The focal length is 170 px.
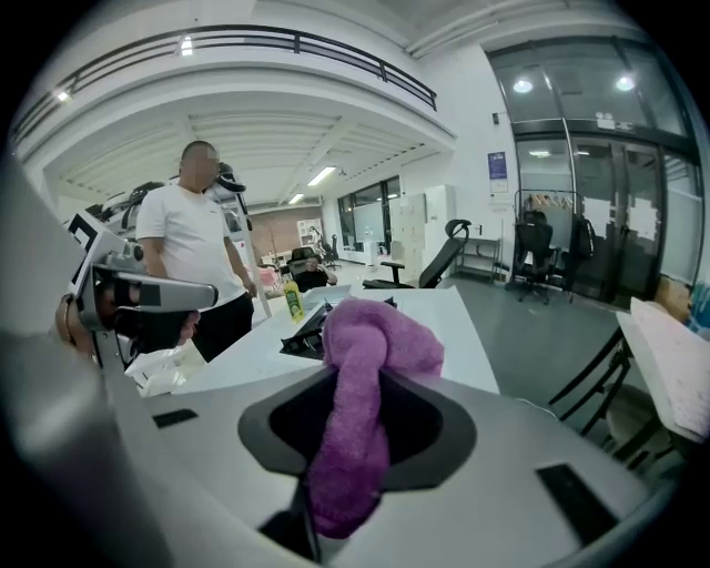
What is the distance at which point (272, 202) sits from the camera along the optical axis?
193.60 inches

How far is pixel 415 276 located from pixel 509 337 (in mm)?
2286

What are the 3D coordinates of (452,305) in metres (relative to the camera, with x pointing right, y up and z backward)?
(0.309, -0.068, -0.517)

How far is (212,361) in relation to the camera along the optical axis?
381mm

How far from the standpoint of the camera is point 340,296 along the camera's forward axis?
725 mm

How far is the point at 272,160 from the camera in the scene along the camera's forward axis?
255.1 centimetres

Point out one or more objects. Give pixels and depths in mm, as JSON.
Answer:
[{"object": "stove", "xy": [305, 345], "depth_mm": 316}]

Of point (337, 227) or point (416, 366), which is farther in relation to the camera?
point (337, 227)

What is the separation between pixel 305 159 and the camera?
2835 mm

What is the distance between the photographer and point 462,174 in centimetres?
236.1

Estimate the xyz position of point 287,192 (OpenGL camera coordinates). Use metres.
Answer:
(-2.069, 2.691, -4.265)

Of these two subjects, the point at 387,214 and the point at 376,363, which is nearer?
the point at 376,363

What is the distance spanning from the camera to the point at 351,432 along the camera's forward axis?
0.252ft

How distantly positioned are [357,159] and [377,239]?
233.2 centimetres

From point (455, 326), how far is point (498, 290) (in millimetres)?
2510

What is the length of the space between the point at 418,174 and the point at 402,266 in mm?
2719

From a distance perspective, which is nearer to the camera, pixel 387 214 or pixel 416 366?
pixel 416 366

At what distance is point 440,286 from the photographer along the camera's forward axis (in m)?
2.571
